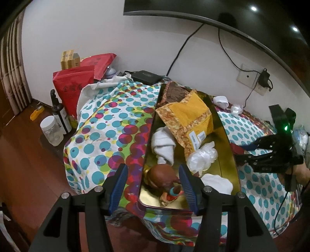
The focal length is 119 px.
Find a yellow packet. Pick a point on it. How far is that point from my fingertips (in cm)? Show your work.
Where the fingertips would meet: pixel (152, 164), depth ≈ 13.1 cm
Yellow packet: pixel (186, 114), depth ≈ 20.9 cm
Forward = object depth − fingertip depth = 20.9 − 13.1 = 7.8 cm
Right of the fingertips ≈ 6.1 cm
Down from the fingertips ≈ -6.9 cm
Total distance = √(forward² + right² + down²) = √(7.8² + 6.1² + (-6.9)²) = 12.1 cm
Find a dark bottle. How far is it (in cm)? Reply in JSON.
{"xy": [58, 114], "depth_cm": 33.7}
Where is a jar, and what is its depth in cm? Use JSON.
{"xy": [51, 132], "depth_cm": 33.0}
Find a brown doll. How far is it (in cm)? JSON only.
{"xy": [160, 174], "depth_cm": 15.3}
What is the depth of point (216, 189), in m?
0.128
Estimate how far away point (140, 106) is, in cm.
33.9
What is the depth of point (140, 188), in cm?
13.4
